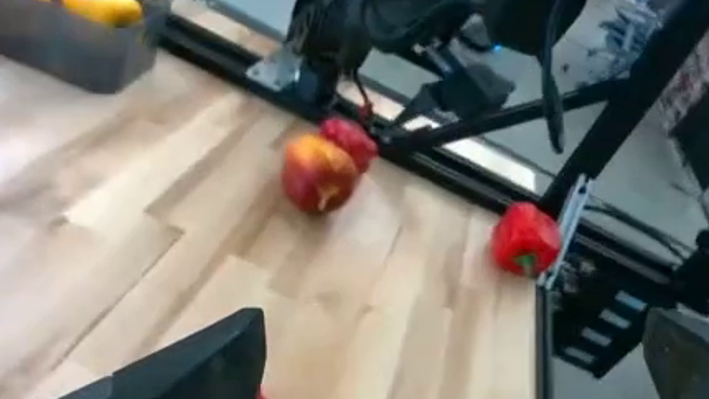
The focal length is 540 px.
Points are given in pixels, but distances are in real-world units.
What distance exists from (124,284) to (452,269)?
33.3 centimetres

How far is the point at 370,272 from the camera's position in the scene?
1.791ft

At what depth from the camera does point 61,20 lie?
0.579m

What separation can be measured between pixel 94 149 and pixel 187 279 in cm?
18.0

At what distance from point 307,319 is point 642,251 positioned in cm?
54.4

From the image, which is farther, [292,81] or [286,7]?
[286,7]

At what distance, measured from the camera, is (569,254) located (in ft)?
2.390

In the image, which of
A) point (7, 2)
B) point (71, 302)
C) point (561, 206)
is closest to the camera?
point (71, 302)

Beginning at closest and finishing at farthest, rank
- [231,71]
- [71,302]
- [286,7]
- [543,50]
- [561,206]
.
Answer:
[543,50], [71,302], [561,206], [231,71], [286,7]

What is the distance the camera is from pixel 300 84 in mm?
725

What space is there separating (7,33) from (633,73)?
0.670 meters

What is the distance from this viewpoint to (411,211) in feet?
2.155

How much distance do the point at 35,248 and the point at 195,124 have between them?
24.5 centimetres

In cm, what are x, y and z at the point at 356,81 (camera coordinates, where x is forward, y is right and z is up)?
(78.2, 0.6, 16.8)

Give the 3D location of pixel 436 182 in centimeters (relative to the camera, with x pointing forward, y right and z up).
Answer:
(72.8, 11.3, 2.3)

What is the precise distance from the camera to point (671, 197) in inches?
137.48

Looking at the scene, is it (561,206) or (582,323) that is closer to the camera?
(561,206)

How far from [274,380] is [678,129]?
5.151 m

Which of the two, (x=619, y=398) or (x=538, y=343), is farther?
(x=619, y=398)

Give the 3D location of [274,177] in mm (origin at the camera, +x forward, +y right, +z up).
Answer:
(614, -88, 24)

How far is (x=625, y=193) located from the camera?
3.232 metres

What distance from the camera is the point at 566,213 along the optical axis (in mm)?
655

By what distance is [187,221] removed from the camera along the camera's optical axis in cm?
51.5
